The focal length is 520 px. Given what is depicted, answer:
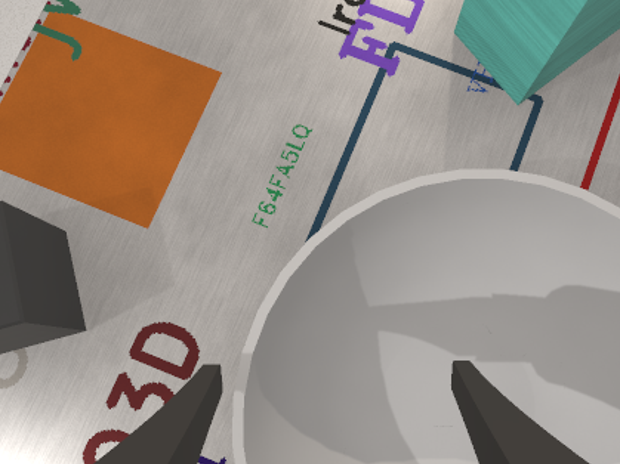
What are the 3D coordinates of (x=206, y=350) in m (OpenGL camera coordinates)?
(-0.039, -0.045, -0.197)

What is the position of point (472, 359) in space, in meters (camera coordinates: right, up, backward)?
(0.060, -0.047, -0.185)

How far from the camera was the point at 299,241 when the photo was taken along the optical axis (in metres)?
0.205

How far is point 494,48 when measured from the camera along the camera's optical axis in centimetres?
20.4

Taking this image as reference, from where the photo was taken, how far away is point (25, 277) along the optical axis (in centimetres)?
17.3

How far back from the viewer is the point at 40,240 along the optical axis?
0.625 ft

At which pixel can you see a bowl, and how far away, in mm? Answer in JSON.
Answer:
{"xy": [534, 331], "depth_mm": 184}

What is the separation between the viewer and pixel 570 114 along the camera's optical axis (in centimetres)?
21.1

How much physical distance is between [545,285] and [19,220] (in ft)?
0.587

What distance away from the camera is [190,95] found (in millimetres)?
224

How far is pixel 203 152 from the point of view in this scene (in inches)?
8.55

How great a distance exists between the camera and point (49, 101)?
0.227 meters

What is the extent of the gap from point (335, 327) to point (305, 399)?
2.6cm
